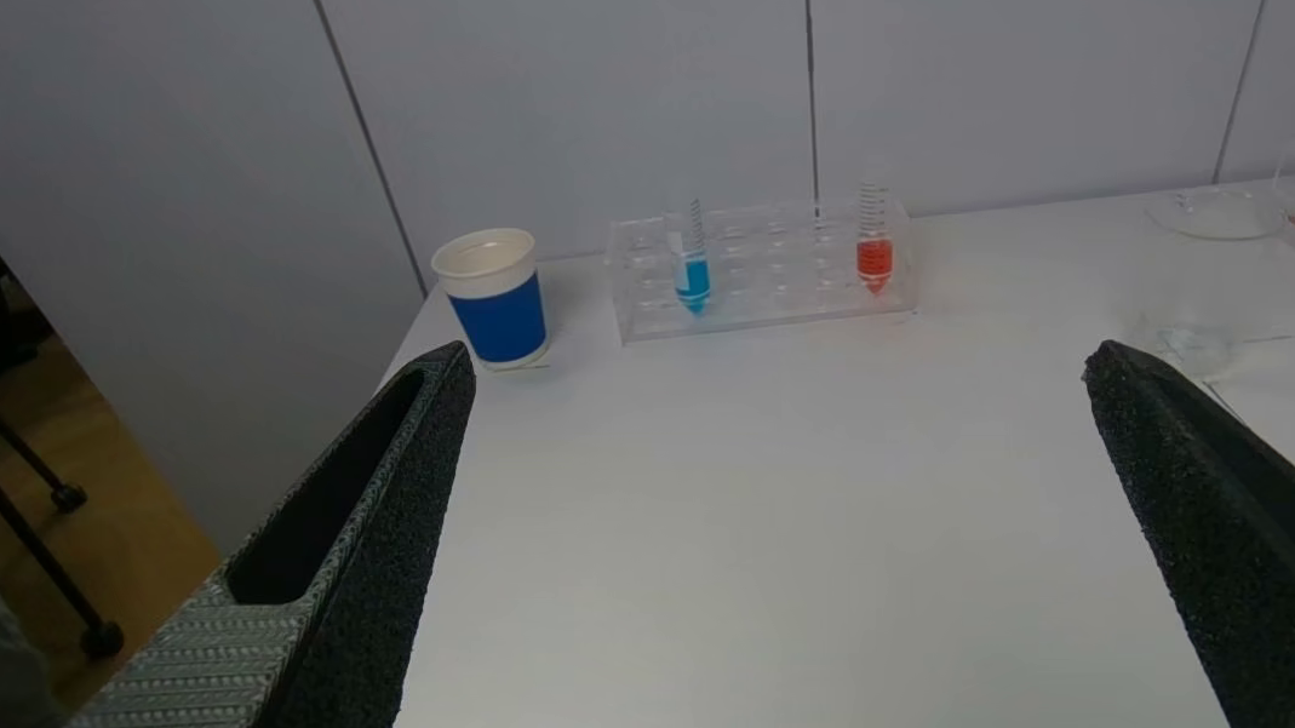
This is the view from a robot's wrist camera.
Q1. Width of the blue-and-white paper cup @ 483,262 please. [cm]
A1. 6.6 cm

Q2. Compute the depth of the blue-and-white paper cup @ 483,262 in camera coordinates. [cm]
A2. 62.7 cm

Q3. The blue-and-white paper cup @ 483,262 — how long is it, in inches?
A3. 4.3 in

